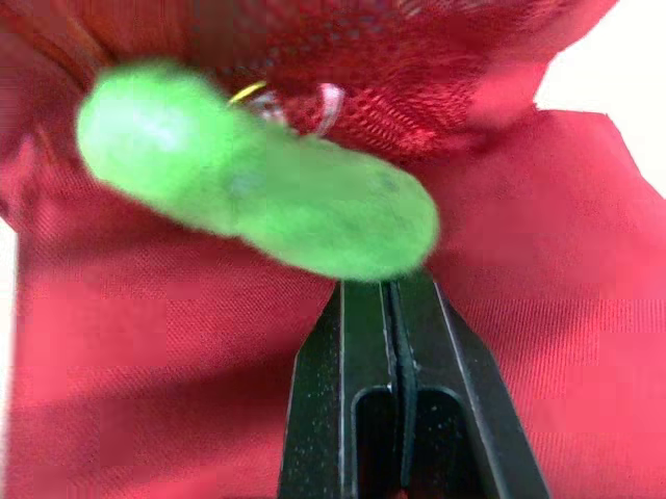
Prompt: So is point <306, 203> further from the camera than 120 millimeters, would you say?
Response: no

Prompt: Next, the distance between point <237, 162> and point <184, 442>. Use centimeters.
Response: My estimate is 5.5 centimeters.

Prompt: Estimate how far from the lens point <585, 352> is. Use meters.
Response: Depth: 0.093 meters.

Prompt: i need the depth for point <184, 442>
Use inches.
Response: I'd say 3.1 inches.

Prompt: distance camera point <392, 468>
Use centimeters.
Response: 6.4 centimeters from the camera.

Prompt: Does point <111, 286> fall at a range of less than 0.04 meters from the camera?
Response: no

